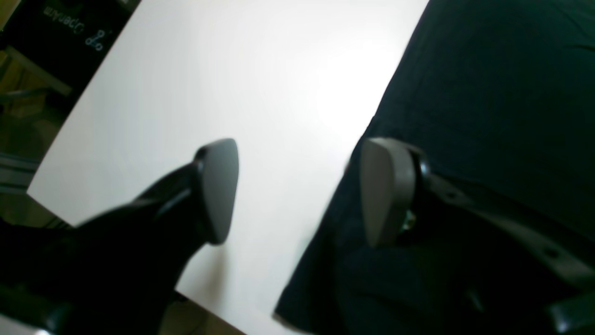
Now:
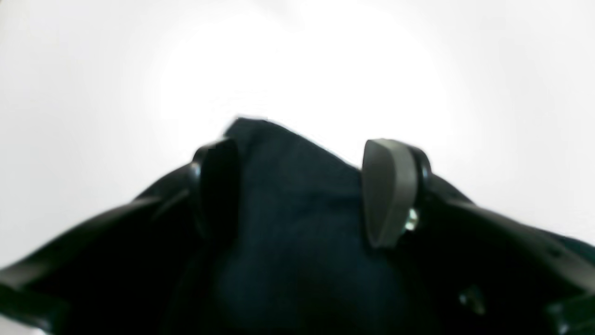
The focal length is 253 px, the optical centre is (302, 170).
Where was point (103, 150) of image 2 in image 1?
out of view
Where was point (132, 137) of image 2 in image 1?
out of view
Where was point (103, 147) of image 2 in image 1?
out of view
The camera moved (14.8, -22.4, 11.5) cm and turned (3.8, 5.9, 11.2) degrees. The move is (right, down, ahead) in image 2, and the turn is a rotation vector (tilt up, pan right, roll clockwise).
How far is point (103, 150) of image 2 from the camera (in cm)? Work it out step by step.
Match in image 1: out of view, so can't triangulate
Depth by eye ≈ 19.2 cm
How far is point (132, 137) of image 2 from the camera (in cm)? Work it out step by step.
Match in image 1: out of view, so can't triangulate
Depth by eye ≈ 19.2 cm
